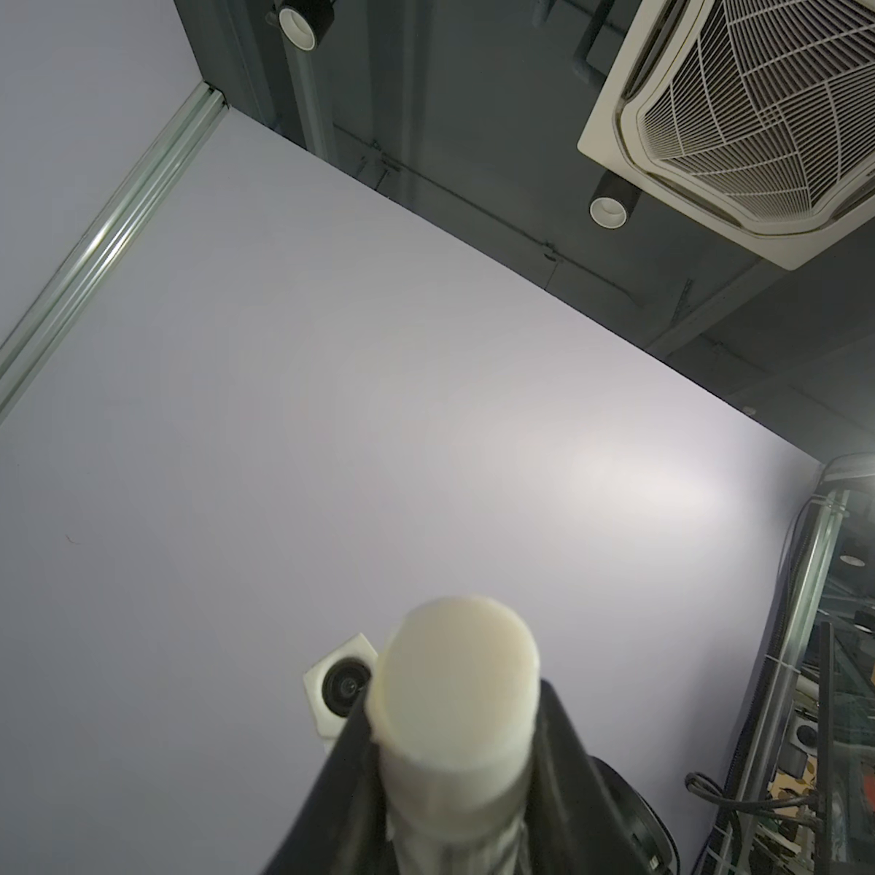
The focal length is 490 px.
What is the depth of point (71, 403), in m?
0.60
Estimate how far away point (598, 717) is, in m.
0.62
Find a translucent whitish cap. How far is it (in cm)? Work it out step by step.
Pixel: (454, 687)
Edge pixels: (367, 712), (534, 723)
Size in pixels = √((534 − 367)² + (723 − 712)²) = 167 px
Actual size ≈ 2.5 cm
Distance = focal length × actual size / size in pixels = 490 × 2.5 / 167 = 7.3 cm
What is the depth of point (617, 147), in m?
1.83
